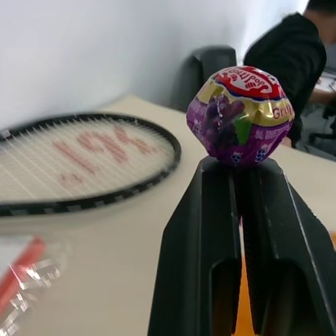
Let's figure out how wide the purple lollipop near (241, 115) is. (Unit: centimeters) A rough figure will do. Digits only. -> 3
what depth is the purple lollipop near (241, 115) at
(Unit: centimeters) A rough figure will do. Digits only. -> 8
